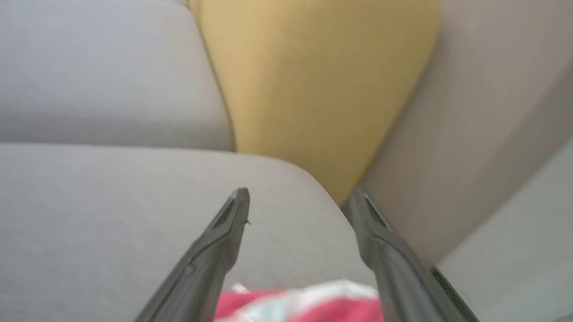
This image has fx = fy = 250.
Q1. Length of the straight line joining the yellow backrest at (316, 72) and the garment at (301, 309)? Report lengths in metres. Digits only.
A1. 0.35

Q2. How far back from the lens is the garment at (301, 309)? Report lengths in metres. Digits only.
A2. 0.14

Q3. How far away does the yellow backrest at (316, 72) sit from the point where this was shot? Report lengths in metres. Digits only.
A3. 0.40

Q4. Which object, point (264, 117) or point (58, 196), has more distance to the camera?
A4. point (264, 117)

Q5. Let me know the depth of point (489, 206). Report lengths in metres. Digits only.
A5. 0.50

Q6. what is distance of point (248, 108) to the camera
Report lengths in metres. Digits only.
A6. 0.47

